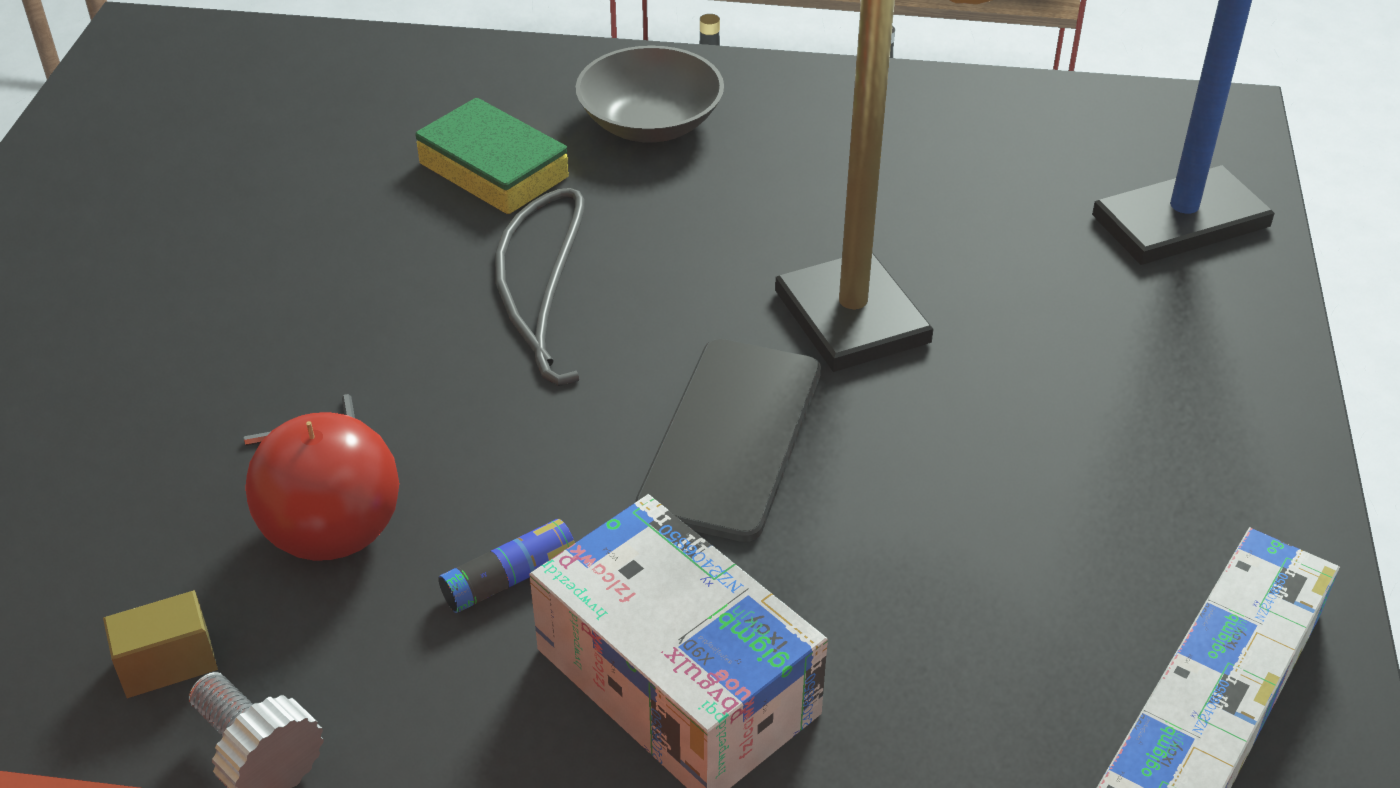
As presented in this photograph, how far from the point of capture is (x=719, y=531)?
893 mm

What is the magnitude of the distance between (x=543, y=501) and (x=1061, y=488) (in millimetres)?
284

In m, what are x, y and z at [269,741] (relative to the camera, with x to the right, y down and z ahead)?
(-0.193, 0.156, 0.754)

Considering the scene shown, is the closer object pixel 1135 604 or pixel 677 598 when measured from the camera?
pixel 677 598

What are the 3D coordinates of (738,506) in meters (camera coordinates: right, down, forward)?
(0.021, 0.060, 0.903)

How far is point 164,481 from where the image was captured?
92.8 centimetres

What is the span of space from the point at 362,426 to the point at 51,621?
0.185 meters

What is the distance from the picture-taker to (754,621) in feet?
2.563

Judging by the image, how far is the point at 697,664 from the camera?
0.763m

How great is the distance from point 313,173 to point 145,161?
11.7cm

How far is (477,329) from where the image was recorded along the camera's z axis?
1.019 m

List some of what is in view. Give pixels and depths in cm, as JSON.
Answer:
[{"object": "box", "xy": [679, 645], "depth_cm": 77.1}]

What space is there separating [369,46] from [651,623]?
0.633 meters

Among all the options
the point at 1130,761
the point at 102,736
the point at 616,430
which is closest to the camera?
the point at 1130,761

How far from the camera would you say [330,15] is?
2.910 m

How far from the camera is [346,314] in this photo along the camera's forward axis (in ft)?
3.377

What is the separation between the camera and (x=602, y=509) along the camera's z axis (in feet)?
2.995
